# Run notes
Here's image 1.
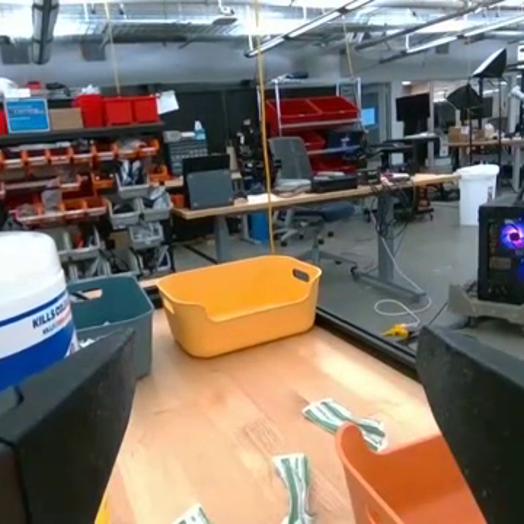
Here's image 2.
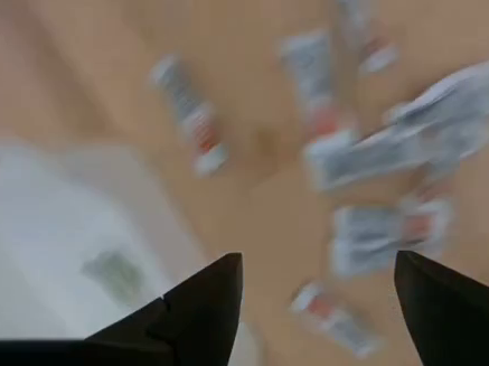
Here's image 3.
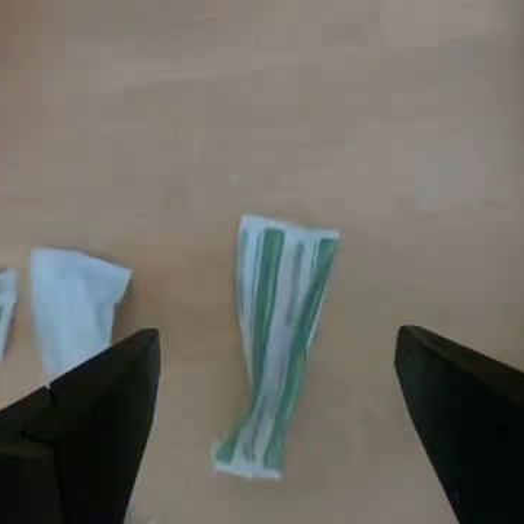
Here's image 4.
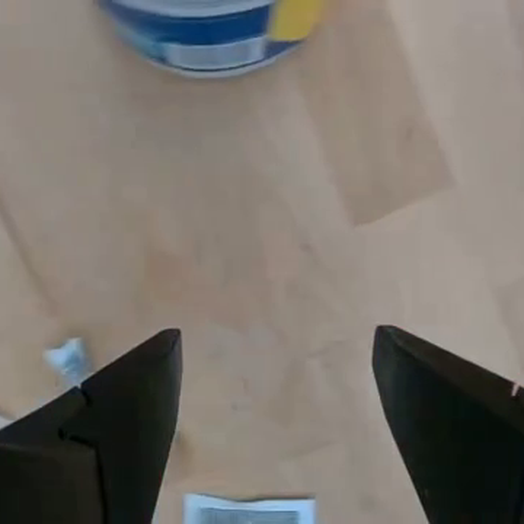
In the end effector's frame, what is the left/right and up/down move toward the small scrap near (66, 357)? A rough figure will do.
The move is 9 cm left and 6 cm down.

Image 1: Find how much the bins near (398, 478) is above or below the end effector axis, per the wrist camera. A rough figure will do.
The bins near (398, 478) are 18 cm down.

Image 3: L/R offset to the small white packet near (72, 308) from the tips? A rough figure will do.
My estimate is 7 cm left.

